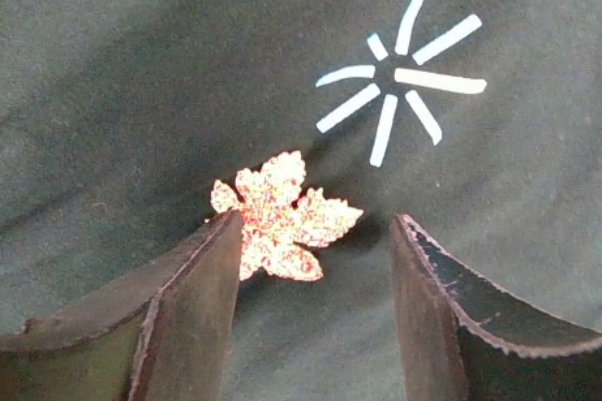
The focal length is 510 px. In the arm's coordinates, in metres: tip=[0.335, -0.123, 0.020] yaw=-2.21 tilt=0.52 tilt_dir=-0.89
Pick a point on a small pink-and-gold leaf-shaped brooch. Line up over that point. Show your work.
Small pink-and-gold leaf-shaped brooch: at (283, 220)
Where the gripper would land: (313, 221)
Gap right in the picture ≈ -0.008 m
Gap up in the picture ≈ 0.001 m
Picture right, in the arm's axes = (cos(yaw), sin(yaw)) = (cos(-2.21), sin(-2.21)) = (-0.597, -0.803)
Picture up, in the arm's axes = (-sin(yaw), cos(yaw)) = (0.803, -0.597)
Move = gap right · picture right + gap up · picture up = -0.008 · (-0.597, -0.803) + 0.001 · (0.803, -0.597) = (0.006, 0.006) m
New position = tip + move = (0.335, -0.123) + (0.006, 0.006) = (0.341, -0.117) m
Length of the move = √(0.006² + 0.006²) = 0.008 m
Lined up before moving (within 0.02 m)? 0.008 < 0.02, so yes
